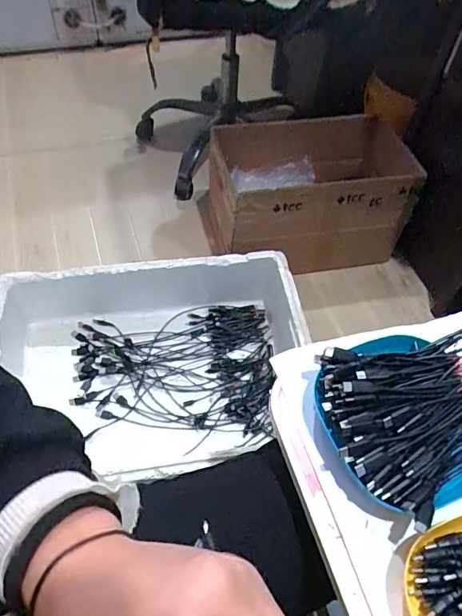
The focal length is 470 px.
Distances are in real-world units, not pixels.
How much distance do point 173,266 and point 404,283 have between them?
61.8 cm

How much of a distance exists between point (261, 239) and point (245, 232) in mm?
44

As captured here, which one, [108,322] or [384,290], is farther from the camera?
[384,290]

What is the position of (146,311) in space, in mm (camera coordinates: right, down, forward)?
(-191, 8, 1063)

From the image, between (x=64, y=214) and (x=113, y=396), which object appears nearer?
(x=113, y=396)

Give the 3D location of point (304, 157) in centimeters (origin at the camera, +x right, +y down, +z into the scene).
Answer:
(17.9, -36.5, 113.5)

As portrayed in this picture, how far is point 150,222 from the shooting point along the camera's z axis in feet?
4.513

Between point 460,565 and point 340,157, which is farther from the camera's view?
point 340,157

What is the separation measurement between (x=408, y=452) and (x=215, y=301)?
75.2cm

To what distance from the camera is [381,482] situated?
344 millimetres

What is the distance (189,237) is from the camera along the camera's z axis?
1347 millimetres

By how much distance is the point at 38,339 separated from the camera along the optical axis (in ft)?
3.253

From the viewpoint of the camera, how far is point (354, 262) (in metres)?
1.197

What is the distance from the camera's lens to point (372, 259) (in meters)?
1.199

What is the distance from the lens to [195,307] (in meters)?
1.072

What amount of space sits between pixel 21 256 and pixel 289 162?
749 millimetres

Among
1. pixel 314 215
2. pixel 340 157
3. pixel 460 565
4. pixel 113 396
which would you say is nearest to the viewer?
pixel 460 565

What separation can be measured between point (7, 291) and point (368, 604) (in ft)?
2.812

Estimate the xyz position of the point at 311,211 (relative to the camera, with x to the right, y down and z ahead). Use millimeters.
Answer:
(178, -213, 1038)

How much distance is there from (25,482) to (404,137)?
3.791 ft

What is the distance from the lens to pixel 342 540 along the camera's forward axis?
1.155 feet

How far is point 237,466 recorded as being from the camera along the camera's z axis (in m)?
0.457

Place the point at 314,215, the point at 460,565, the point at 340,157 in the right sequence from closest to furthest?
the point at 460,565
the point at 314,215
the point at 340,157
